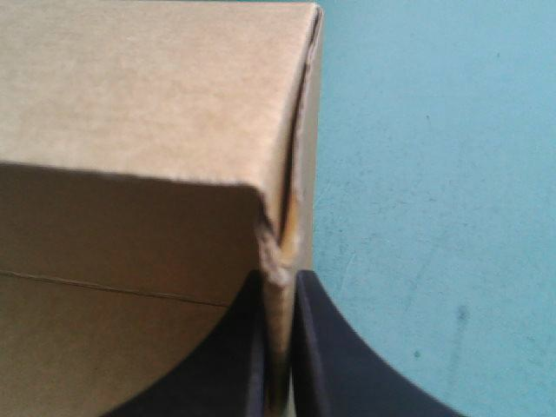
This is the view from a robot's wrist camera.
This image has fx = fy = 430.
i need the depth for pixel (461, 110)
Use metres.
Answer:
0.328
In this picture, how far from the camera is pixel (426, 334) (metres)?
Answer:
0.257
i need the depth for pixel (402, 68)
Use metres.
Answer:
0.350
